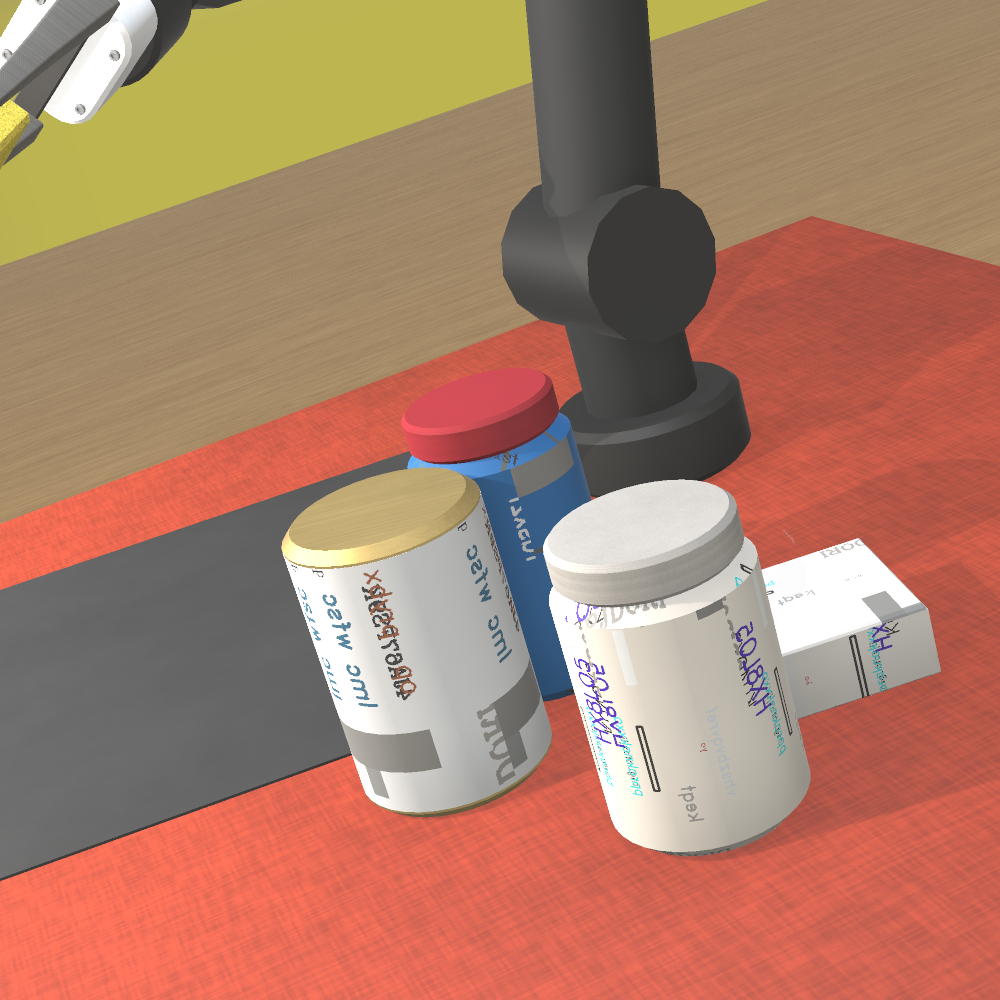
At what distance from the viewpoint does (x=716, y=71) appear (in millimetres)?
4955

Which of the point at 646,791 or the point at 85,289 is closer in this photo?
the point at 646,791

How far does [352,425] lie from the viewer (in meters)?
1.131

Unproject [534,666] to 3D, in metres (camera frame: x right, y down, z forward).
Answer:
(0.013, 0.064, 0.737)

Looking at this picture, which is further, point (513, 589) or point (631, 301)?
point (631, 301)

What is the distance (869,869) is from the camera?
0.595 m

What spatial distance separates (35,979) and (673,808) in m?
0.234

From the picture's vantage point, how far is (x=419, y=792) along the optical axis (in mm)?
686

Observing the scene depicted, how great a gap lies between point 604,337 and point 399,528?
0.876ft

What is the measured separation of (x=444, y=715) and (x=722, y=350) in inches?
17.99

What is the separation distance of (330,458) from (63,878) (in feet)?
1.325

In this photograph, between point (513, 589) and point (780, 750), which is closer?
point (780, 750)

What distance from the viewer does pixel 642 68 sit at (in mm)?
869

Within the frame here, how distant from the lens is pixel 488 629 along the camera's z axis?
0.675m

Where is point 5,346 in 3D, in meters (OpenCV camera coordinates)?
(-1.106, -0.343, 4.274)

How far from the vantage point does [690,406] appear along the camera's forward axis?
0.904m

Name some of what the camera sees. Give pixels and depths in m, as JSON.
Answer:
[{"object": "can", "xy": [419, 640], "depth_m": 0.662}]

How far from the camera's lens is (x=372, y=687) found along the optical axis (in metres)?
0.672
